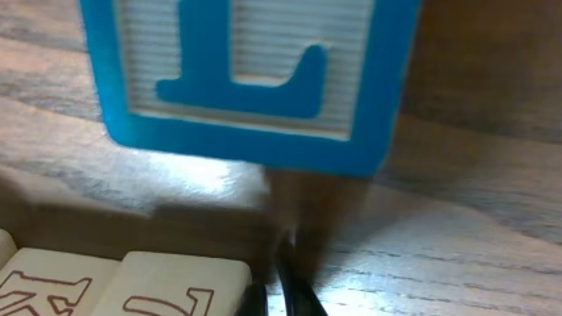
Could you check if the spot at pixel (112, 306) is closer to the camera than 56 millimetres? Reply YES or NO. NO
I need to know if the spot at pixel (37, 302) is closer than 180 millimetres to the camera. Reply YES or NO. YES
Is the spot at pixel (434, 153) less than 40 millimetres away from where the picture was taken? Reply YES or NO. NO
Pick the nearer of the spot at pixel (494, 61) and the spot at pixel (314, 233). spot at pixel (494, 61)
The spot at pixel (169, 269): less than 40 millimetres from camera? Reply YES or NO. NO
